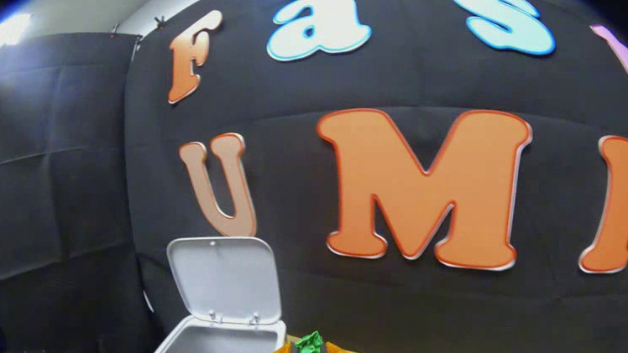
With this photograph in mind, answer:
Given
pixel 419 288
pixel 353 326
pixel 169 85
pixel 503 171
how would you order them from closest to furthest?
pixel 503 171 → pixel 419 288 → pixel 353 326 → pixel 169 85

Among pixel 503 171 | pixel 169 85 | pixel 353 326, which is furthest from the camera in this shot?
pixel 169 85

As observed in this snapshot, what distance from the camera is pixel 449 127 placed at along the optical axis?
0.40m

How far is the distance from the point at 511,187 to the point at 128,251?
1.12 meters

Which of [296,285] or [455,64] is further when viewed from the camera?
[296,285]

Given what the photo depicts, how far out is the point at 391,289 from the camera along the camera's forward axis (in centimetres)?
47.2

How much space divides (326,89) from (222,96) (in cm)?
26.4

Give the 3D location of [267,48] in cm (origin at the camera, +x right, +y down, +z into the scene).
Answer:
(-9.7, -34.2, 55.1)

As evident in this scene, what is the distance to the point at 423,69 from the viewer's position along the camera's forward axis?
0.42 metres

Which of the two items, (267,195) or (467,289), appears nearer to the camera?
(467,289)

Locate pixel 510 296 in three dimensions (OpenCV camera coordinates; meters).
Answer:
(0.377, 0.223, 0.360)

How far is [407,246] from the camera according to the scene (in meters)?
0.44

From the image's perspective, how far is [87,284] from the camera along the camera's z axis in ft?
1.96

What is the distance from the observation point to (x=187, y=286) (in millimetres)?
400

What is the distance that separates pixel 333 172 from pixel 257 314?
32.4cm

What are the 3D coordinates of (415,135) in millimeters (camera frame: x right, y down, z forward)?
(166, -84, 426)

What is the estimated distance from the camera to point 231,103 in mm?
594

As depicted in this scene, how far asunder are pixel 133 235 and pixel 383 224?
0.89 meters

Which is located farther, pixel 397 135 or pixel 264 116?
pixel 264 116

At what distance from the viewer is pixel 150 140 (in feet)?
2.46

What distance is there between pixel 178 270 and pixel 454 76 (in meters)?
0.61

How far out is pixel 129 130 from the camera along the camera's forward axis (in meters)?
0.80

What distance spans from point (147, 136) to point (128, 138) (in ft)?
0.47
